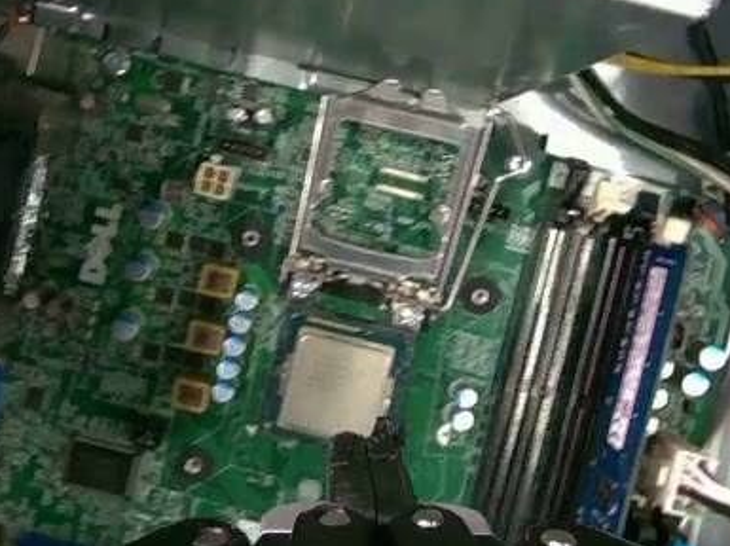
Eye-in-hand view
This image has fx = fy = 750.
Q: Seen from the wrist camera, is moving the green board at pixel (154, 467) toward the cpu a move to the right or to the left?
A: right
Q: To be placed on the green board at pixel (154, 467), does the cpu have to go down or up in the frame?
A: down
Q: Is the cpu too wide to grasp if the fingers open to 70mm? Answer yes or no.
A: no
